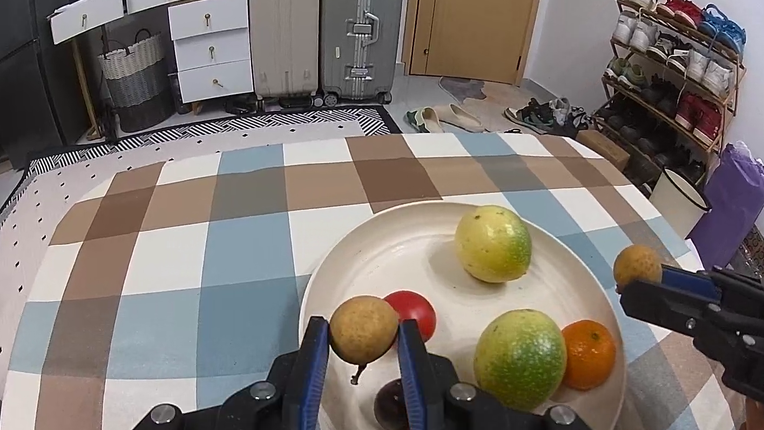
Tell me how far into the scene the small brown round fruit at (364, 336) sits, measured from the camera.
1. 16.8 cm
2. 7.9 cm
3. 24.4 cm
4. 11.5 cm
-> 4. 11.5 cm
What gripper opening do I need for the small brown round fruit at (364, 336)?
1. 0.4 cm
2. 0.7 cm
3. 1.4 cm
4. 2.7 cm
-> 4. 2.7 cm
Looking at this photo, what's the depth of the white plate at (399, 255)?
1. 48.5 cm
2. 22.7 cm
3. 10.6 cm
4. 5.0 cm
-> 2. 22.7 cm
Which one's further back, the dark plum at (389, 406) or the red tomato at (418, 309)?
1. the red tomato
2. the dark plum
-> 1. the red tomato
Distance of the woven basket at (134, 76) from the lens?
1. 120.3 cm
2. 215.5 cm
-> 1. 120.3 cm
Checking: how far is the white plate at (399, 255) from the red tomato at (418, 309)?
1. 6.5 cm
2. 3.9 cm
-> 1. 6.5 cm
